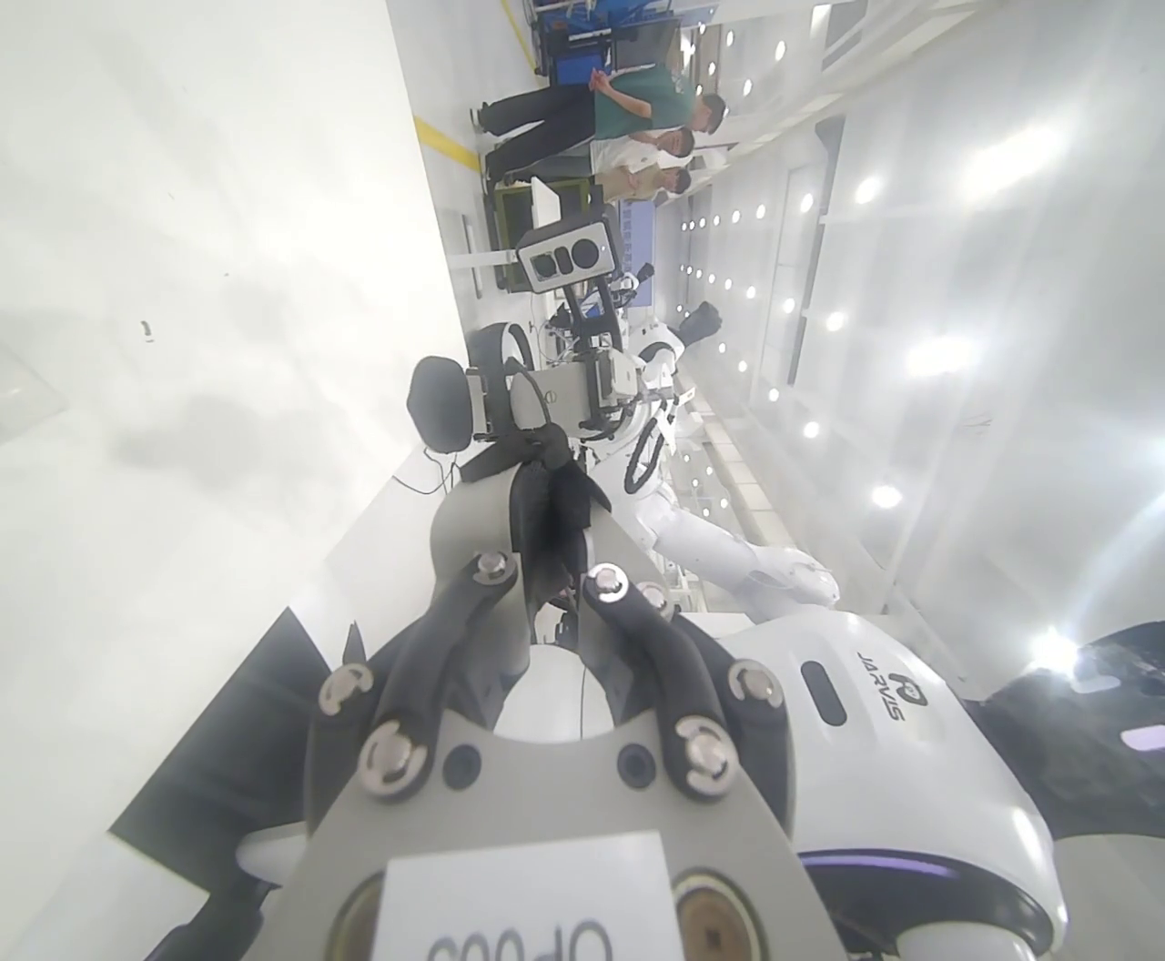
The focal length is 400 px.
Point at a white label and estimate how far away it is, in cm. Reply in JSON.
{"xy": [592, 899], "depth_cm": 4.5}
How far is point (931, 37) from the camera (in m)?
3.922
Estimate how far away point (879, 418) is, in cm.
457.3
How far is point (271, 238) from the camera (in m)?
0.330
